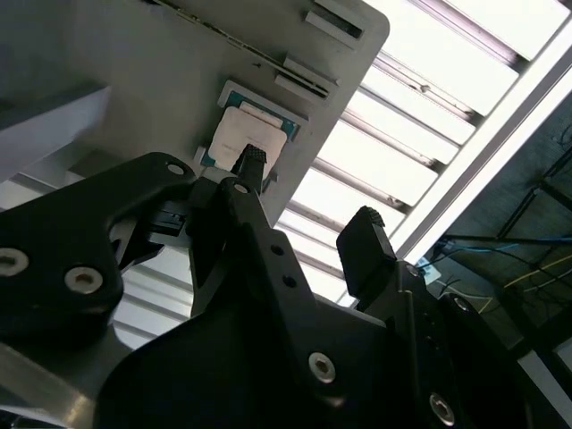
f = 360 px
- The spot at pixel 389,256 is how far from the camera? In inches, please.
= 5.1
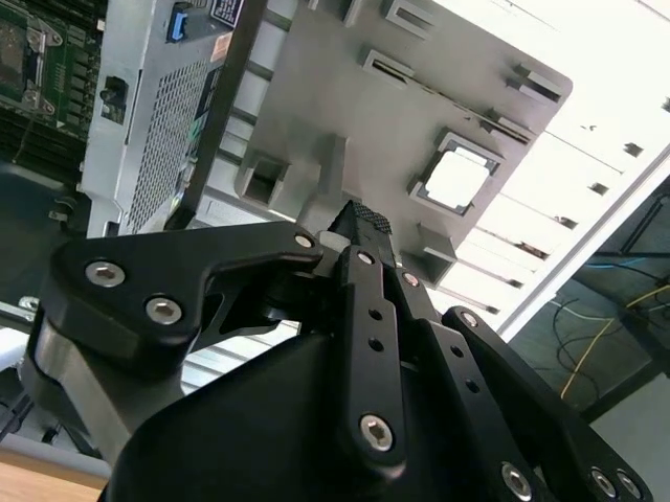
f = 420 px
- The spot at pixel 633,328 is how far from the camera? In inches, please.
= 54.3
